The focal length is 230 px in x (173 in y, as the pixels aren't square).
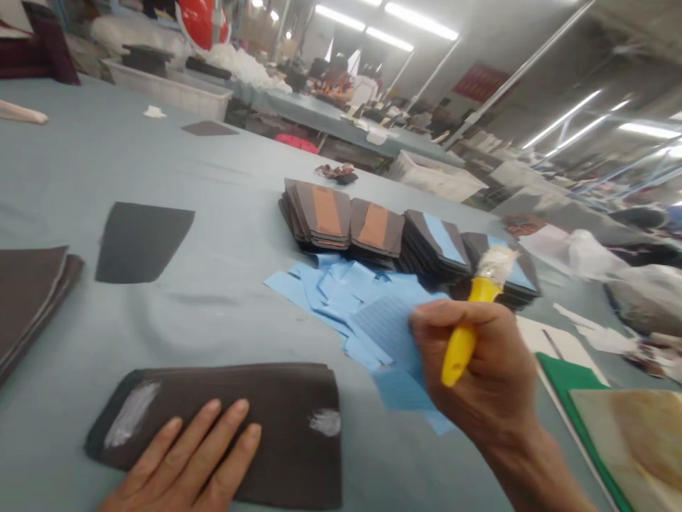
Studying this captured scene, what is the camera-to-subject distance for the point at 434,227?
1.938 feet

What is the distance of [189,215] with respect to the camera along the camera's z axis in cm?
37.6

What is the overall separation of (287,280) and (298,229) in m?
0.141

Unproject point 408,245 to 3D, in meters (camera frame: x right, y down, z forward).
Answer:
(0.144, -0.032, 0.564)

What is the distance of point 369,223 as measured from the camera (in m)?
0.496

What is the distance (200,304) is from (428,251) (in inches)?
17.26

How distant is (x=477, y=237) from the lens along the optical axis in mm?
635

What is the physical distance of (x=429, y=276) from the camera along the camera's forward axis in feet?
1.641

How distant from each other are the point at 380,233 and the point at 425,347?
0.330 meters

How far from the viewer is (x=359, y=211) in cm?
52.7

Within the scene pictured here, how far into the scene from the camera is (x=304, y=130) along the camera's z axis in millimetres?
3049

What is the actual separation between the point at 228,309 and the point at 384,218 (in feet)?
1.355

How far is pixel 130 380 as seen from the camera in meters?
0.172

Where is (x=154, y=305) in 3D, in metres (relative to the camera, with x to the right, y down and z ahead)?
(-0.232, 0.084, 0.236)

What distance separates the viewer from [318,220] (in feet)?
1.418

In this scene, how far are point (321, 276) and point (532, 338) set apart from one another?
48.1 cm

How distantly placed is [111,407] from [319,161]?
1.005m

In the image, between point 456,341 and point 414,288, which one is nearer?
point 456,341

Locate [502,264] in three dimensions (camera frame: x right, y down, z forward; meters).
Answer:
(0.128, 0.010, 0.224)
